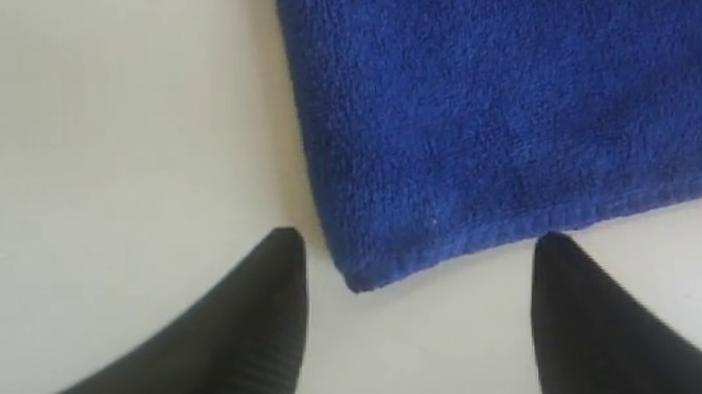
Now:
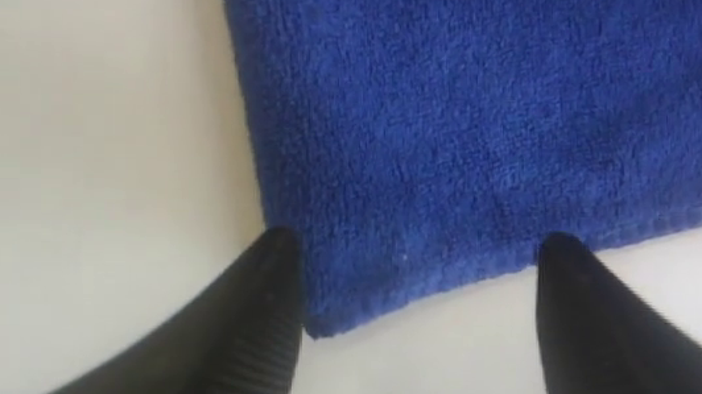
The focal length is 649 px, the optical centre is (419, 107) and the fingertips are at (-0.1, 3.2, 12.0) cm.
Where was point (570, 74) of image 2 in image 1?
[582, 58]
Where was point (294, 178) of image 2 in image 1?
[339, 150]
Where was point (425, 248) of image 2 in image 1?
[452, 214]
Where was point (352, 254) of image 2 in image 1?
[389, 219]
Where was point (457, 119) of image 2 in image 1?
[480, 99]
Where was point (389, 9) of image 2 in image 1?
[419, 1]
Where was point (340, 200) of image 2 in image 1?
[378, 170]
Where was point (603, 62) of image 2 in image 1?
[612, 47]
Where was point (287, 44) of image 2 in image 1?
[331, 31]
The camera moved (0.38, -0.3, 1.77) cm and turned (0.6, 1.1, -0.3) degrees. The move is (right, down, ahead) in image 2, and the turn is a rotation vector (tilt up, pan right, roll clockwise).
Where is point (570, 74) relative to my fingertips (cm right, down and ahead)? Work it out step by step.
Same point in image 1: (582, 58)
Lens distortion: small
With the camera's turn undone = (582, 58) rotated by (-0.6, -1.1, 0.3) degrees = (569, 66)
Shift in y = 66 - 74 = -8 px, too small to triangulate
Estimated depth: about 15.8 cm
Right of the camera = (x - centre x) * depth / focal length = (570 - 419) * 15.8 / 649 = 3.7 cm
Down from the camera = (y - centre y) * depth / focal length = (74 - 107) * 15.8 / 649 = -0.8 cm
Offset = (right, down, depth) - fingertips = (3.7, -0.8, 15.8) - (-0.1, 3.2, 12.0) = (3.8, -4.0, 3.8) cm
Would closing now pinch that exact spot? no
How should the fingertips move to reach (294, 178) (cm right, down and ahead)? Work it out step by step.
Same point in image 1: (339, 150)
Lens distortion: small
With the camera's turn undone = (339, 150) rotated by (-0.6, -1.1, 0.3) degrees = (326, 156)
Shift in x = 326 - 294 = 32 px
Pixels from centre = 326 - 419 = -93 px
Depth = (focal length * move right - pixels from centre * move ahead) / shift = (649 * 0.38 - (-93) * 1.77) / 32 = (246.62 - (-164.61)) / 32 = 411.23 / 32 = 12.9 cm
Right of the camera = (x - centre x) * depth / focal length = (294 - 419) * 12.9 / 649 = -2.5 cm
Down from the camera = (y - centre y) * depth / focal length = (178 - 107) * 12.9 / 649 = 1.4 cm
Offset = (right, down, depth) - fingertips = (-2.5, 1.4, 12.9) - (-0.1, 3.2, 12.0) = (-2.4, -1.8, 0.9) cm
Would closing now pinch that exact spot? maybe
